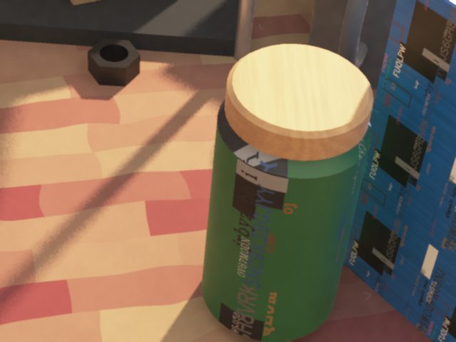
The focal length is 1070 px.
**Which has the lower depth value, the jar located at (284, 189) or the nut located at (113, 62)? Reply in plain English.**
I'd say the jar.

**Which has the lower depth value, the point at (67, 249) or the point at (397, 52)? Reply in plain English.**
I'd say the point at (397, 52).

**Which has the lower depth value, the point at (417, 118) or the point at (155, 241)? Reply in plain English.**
I'd say the point at (417, 118).

